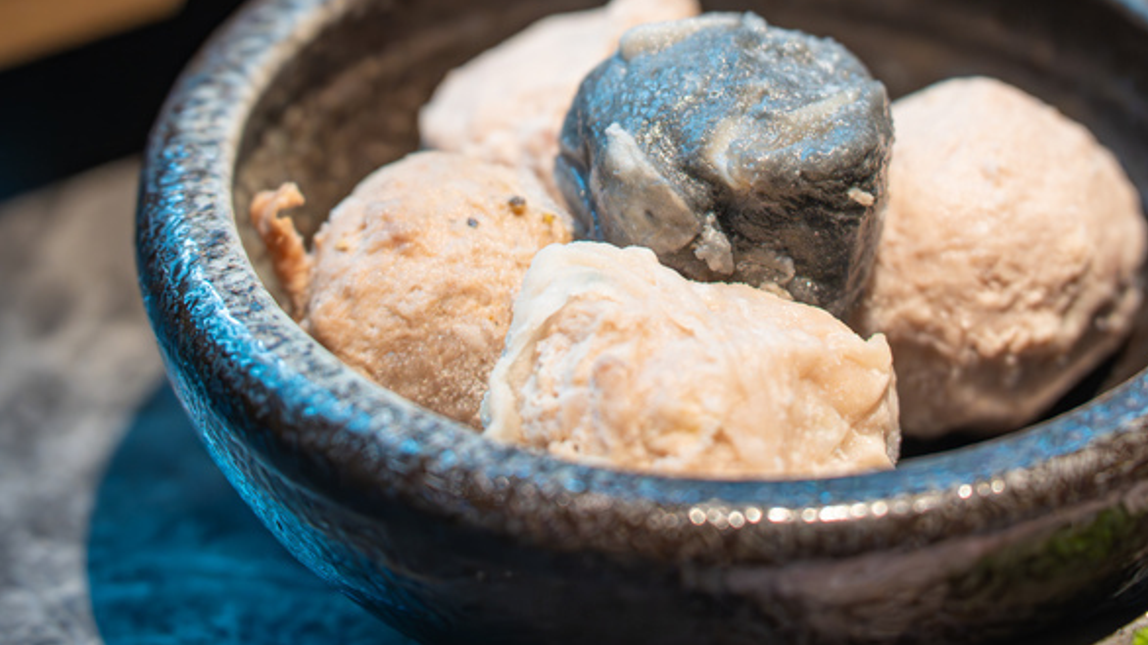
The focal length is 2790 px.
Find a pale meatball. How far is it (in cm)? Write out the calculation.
Position in the image: (684, 375)
Opposite edges: (508, 344), (892, 412)
Apparent size = sqrt((892 - 508)^2 + (412 - 344)^2) = 390 px
Actual size: about 3.7 cm
Depth = focal length * actual size / apparent size = 2790 * 3.7 / 390 = 26.5 cm
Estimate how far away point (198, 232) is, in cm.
27.9
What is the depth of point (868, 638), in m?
0.256
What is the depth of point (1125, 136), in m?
0.311
